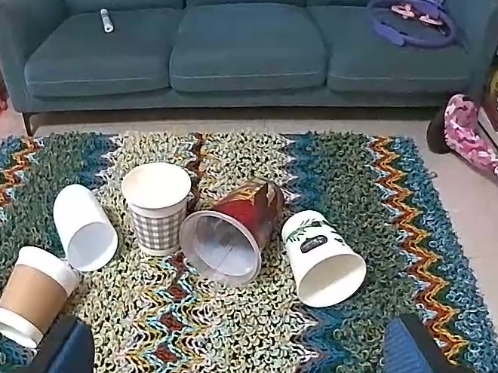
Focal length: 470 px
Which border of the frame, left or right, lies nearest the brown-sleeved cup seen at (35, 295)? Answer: Left
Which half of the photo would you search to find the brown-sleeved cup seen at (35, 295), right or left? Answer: Left
